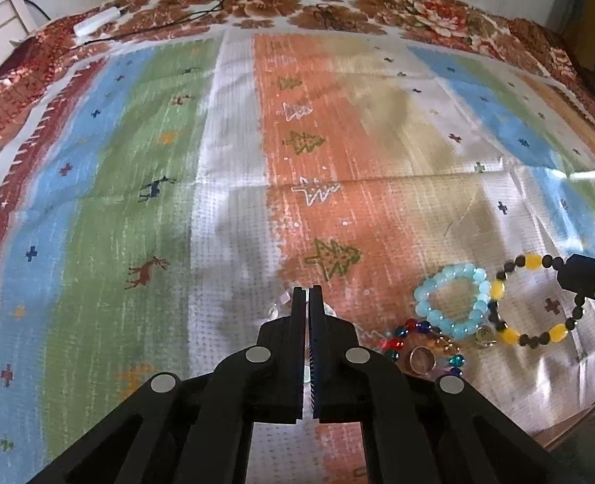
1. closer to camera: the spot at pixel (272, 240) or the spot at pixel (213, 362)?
spot at pixel (213, 362)
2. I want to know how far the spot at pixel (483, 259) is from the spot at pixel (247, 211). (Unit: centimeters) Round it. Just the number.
21
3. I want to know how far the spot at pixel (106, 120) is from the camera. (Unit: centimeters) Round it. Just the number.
31
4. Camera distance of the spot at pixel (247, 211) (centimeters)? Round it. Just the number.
24
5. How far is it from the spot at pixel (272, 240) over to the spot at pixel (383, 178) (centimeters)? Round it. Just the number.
13
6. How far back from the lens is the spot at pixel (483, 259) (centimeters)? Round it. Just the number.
23
